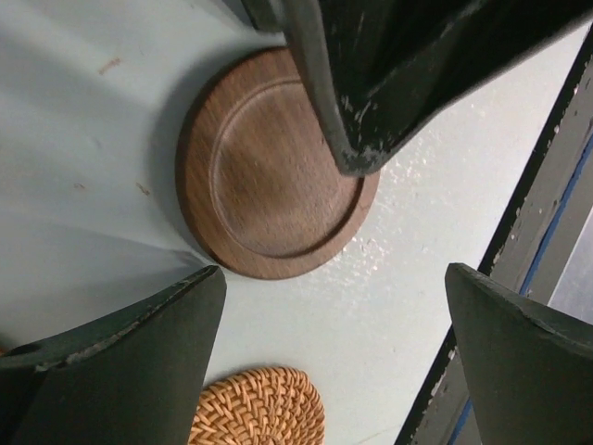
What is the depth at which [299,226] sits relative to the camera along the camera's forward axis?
163mm

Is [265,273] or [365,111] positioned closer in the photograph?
[365,111]

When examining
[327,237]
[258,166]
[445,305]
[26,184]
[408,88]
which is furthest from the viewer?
[445,305]

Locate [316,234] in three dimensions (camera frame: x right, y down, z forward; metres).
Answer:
(0.009, 0.005, 0.169)

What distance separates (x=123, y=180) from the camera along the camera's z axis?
130 millimetres

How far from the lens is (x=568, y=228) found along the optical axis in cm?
32.1

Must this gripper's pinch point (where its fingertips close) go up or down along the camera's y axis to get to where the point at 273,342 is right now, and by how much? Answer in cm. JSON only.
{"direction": "down", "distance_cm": 3.5}

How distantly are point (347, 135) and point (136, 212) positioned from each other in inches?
3.21

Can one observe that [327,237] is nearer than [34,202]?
No

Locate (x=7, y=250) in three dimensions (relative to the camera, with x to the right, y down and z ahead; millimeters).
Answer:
(-80, 8, 119)

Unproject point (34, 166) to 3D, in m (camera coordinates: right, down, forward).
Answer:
(-0.072, -0.015, 0.117)

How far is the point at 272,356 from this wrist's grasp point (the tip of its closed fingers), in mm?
59

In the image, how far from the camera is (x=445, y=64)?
3.05 inches

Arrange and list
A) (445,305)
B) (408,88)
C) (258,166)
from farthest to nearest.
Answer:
1. (445,305)
2. (258,166)
3. (408,88)

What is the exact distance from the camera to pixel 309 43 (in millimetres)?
57

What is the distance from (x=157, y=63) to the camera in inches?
4.94

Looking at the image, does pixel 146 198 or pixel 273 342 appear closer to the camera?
pixel 146 198

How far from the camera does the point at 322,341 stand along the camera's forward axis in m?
0.199

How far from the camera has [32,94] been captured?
11.2cm

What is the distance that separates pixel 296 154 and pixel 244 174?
2.2 centimetres

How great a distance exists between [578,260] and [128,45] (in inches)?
15.94

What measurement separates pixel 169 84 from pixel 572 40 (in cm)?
27.2

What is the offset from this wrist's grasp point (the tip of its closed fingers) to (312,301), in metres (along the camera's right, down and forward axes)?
(-0.005, 0.018, 0.039)

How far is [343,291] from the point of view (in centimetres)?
19.7

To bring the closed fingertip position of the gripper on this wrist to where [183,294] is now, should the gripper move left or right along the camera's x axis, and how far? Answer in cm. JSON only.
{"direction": "left", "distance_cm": 4.5}

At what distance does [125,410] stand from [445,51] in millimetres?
97

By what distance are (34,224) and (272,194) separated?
0.074 meters
